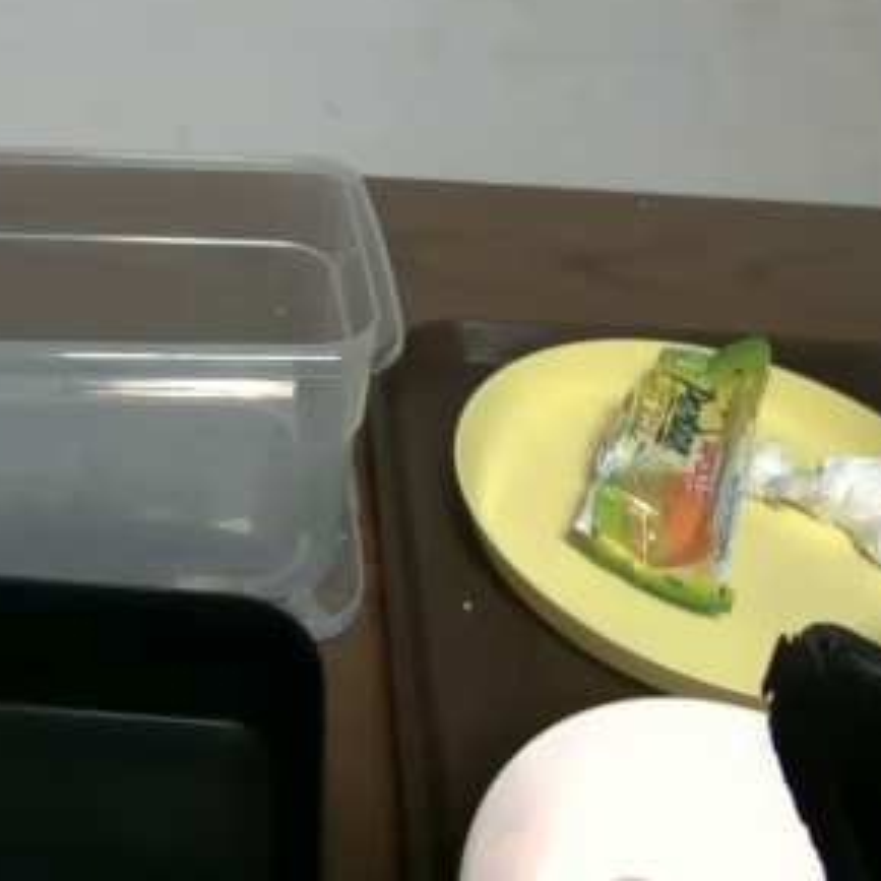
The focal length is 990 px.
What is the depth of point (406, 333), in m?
0.448
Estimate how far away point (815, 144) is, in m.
0.614
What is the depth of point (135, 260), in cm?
37.9
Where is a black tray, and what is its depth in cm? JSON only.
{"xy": [86, 717], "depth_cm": 27.6}
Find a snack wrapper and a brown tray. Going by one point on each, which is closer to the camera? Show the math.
Snack wrapper: at (653, 525), depth ≈ 34.3 cm
Brown tray: at (492, 678), depth ≈ 29.6 cm
Comparison: 29.6 < 34.3
Closer: brown tray
